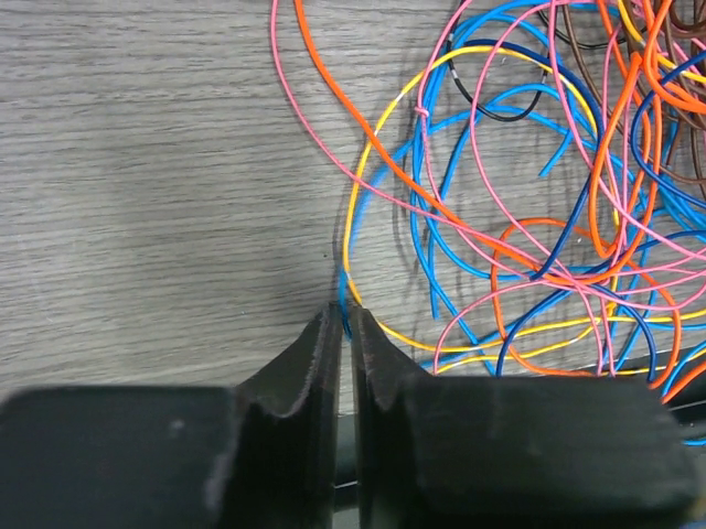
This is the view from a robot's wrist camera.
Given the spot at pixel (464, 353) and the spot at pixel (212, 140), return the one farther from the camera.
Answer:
The spot at pixel (464, 353)
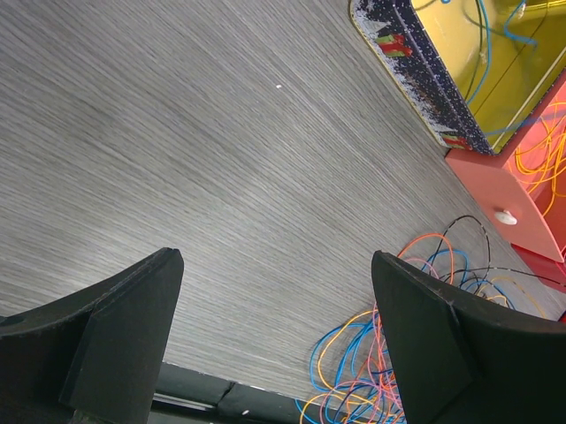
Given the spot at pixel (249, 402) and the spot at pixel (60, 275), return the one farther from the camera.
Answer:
The spot at pixel (249, 402)
